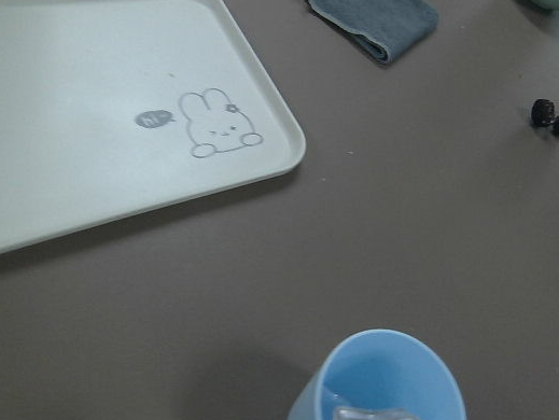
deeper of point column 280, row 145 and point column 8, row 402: Point column 280, row 145.
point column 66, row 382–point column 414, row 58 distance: 44 cm.
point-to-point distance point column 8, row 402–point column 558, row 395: 36 cm.
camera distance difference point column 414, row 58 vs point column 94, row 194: 19 cm.
